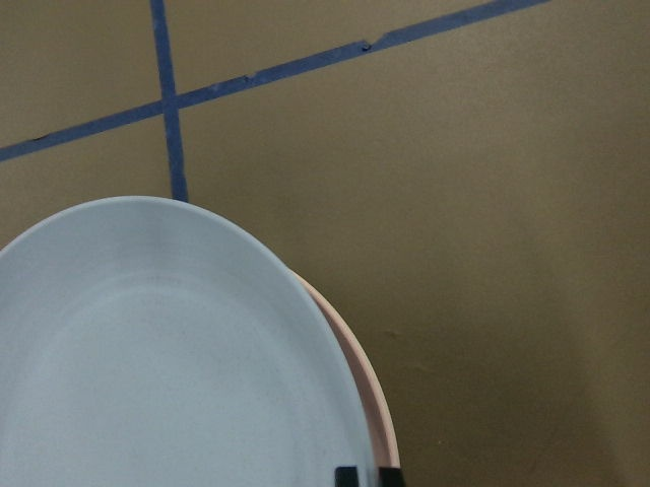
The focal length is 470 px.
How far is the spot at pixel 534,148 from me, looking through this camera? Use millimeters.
246 mm
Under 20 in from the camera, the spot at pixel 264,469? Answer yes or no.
yes
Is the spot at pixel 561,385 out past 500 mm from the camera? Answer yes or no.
no
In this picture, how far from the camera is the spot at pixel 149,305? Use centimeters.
20.8 cm
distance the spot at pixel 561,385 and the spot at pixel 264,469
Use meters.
0.141 m
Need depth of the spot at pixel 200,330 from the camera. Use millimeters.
203 mm
